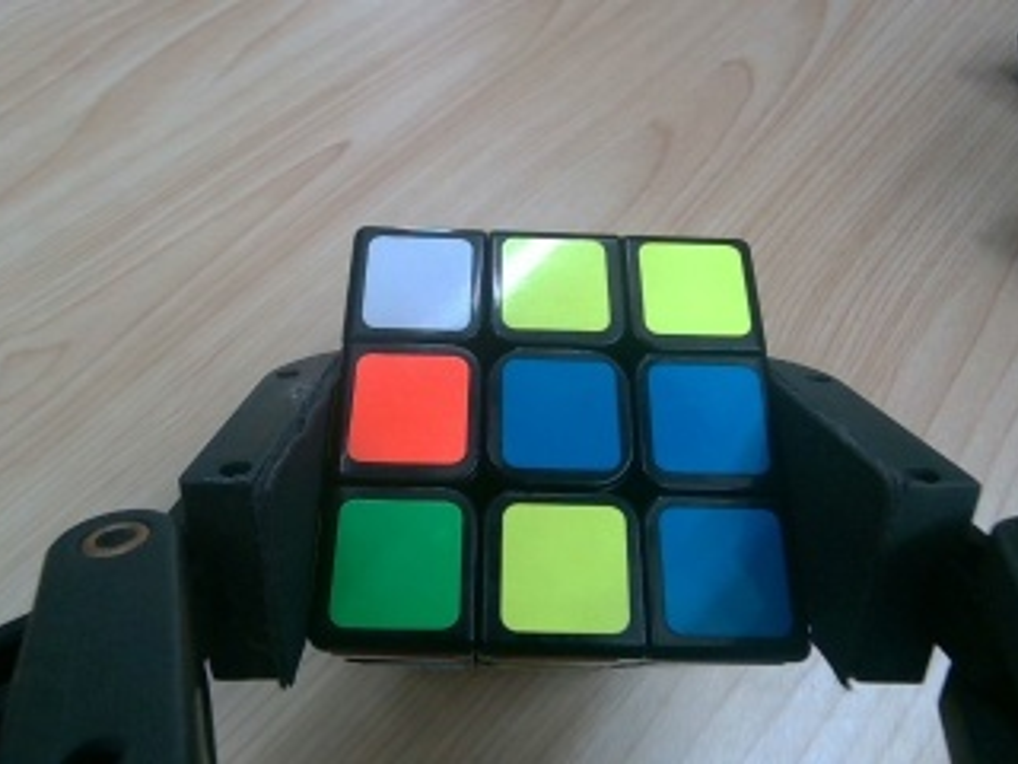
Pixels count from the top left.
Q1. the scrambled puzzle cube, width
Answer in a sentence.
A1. The width across the scrambled puzzle cube works out to 5.7 centimeters.

